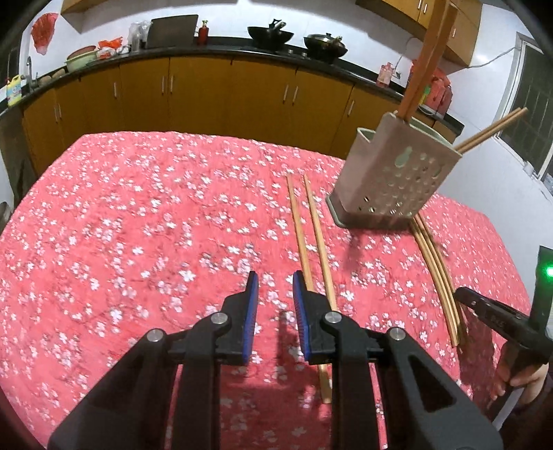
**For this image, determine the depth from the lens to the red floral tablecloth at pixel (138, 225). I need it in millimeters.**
Around 186 millimeters.

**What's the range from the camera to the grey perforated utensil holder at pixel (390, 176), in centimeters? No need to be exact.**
Around 20 centimeters.

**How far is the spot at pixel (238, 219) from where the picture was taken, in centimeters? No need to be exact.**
Around 22 centimeters.

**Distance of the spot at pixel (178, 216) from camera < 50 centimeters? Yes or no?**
Yes.

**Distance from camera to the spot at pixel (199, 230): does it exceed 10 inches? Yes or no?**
No.

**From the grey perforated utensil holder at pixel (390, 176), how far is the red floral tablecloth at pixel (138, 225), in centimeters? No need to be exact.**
Around 27 centimeters.

